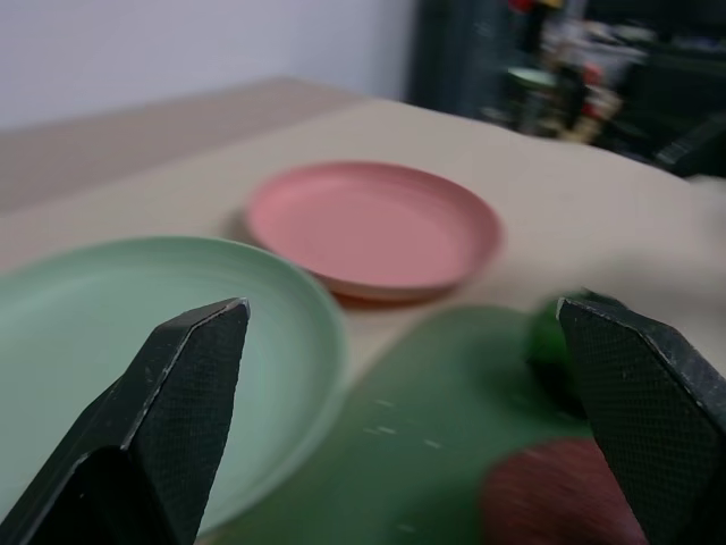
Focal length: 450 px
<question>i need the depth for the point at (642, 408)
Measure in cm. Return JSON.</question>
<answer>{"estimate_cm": 7.2}</answer>
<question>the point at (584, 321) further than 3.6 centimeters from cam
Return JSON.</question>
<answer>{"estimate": true}</answer>
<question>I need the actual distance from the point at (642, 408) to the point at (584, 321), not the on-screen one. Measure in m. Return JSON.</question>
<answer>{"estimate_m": 0.022}</answer>
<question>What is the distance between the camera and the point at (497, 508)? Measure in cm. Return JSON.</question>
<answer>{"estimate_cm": 13.3}</answer>
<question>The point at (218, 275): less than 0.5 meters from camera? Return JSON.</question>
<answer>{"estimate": true}</answer>
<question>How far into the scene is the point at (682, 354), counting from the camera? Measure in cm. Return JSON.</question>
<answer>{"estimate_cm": 6.7}</answer>
